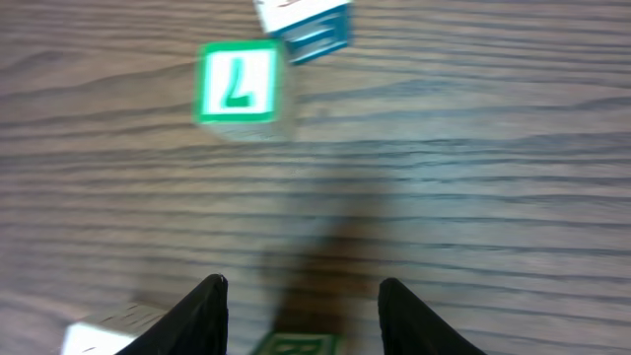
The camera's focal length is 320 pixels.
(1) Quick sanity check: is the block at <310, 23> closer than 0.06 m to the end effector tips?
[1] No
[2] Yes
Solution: [1] No
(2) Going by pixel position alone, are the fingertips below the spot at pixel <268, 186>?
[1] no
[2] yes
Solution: [2] yes
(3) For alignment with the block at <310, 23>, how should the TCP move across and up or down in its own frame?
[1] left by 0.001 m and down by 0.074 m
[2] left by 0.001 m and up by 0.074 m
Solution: [2] left by 0.001 m and up by 0.074 m
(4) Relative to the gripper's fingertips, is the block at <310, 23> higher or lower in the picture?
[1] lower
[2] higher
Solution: [2] higher
